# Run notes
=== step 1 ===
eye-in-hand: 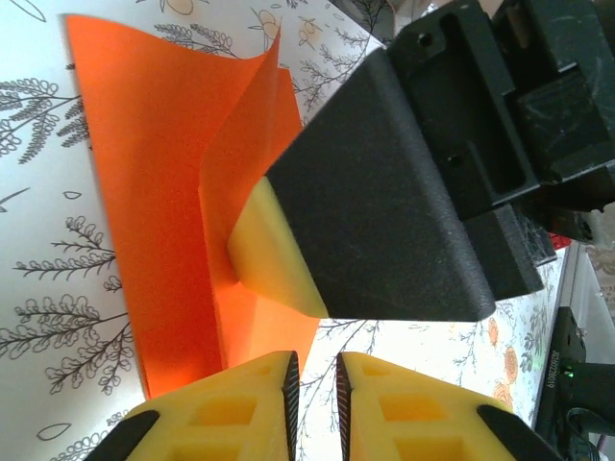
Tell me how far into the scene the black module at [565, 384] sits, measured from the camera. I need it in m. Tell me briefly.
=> It's about 0.347 metres away.
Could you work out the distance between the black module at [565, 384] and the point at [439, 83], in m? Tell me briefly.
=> Just about 0.382 metres.
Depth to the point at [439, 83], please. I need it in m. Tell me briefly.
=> I'd say 0.082 metres.
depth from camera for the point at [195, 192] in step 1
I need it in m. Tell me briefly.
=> The point at [195, 192] in step 1 sits about 0.138 metres away.
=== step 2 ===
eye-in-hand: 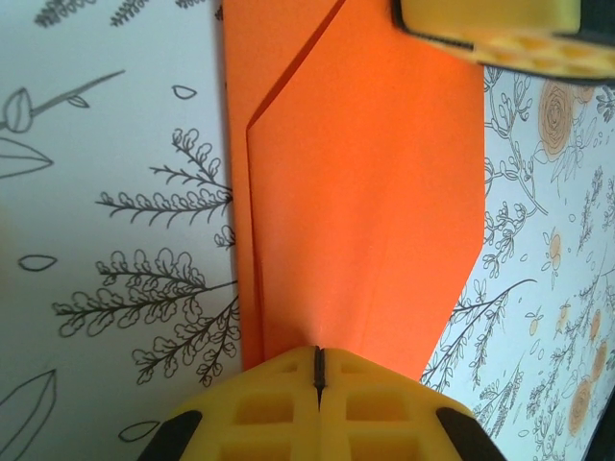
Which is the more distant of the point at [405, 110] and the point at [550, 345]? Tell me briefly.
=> The farther one is the point at [550, 345].
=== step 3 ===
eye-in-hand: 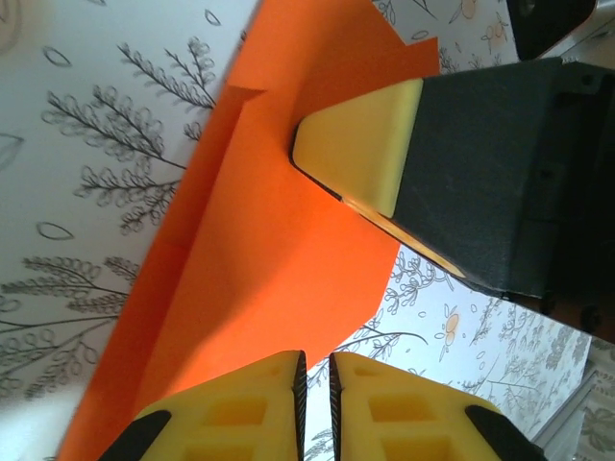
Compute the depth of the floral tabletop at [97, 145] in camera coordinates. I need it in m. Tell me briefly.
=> It's about 0.085 metres away.
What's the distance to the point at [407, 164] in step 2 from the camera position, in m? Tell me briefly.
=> Its depth is about 0.109 metres.
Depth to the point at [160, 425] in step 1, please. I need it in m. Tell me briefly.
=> 0.059 metres.
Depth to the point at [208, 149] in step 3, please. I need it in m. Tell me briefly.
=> Close to 0.101 metres.
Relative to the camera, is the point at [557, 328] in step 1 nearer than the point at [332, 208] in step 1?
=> nope
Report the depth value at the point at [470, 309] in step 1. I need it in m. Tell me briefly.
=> It's 0.076 metres away.
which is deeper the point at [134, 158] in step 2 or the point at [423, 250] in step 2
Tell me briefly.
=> I think the point at [423, 250] in step 2.
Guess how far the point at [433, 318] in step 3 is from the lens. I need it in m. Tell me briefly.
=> Roughly 0.201 metres.
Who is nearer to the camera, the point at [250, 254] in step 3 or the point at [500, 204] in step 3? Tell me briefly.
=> The point at [500, 204] in step 3, by the look of it.
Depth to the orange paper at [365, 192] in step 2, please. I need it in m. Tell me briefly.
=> I'd estimate 0.099 metres.
